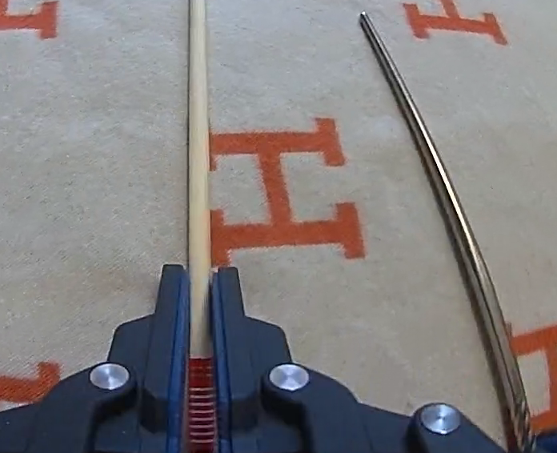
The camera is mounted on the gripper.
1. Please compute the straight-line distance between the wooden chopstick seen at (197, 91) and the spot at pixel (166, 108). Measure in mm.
11
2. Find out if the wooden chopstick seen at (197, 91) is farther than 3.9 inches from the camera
yep
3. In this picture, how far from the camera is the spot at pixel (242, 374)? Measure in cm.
8.7
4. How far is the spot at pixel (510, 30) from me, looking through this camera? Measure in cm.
18.0
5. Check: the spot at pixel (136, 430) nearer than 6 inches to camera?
yep
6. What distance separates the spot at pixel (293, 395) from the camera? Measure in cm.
8.2
